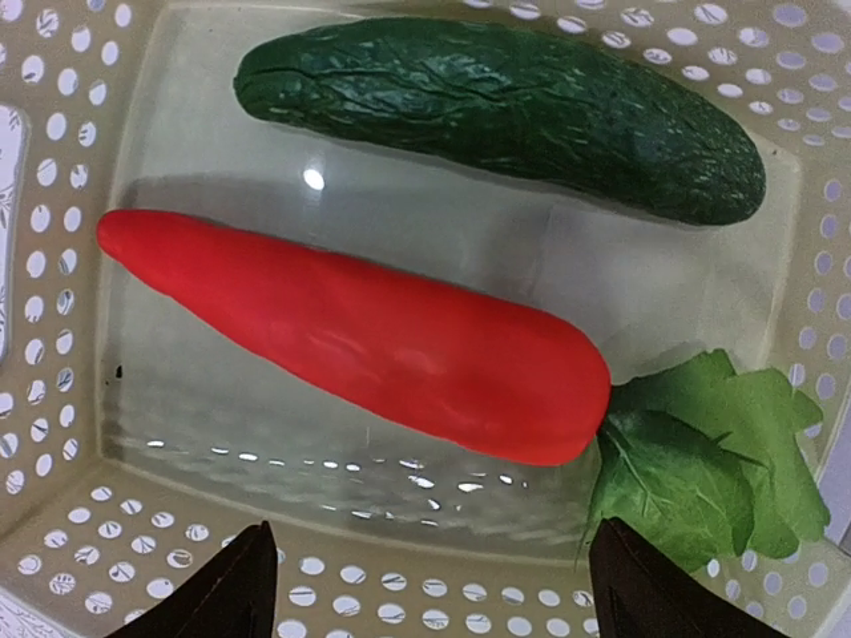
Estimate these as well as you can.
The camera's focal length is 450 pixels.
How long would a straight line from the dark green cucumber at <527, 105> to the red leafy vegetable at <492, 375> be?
69 millimetres
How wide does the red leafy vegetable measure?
36 millimetres
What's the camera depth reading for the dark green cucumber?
105 millimetres
